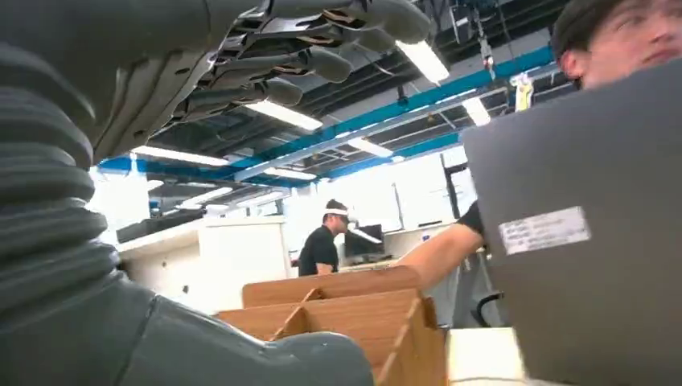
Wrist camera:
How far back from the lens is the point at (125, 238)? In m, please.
about 0.743 meters

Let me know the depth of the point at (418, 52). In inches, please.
about 103.9 inches

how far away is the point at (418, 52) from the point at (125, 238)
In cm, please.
about 246.6 centimeters

